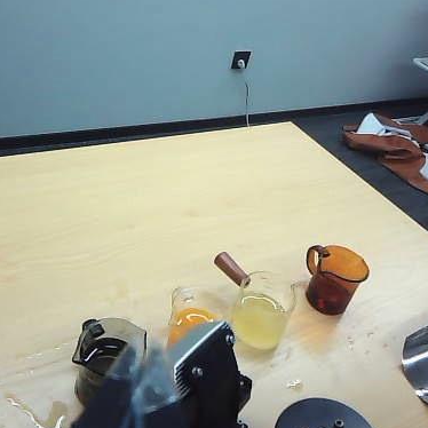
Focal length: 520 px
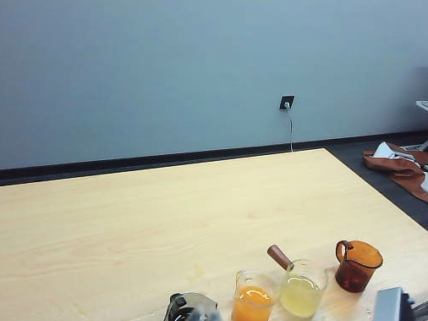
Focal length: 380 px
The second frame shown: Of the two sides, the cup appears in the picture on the right.
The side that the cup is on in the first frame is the right.
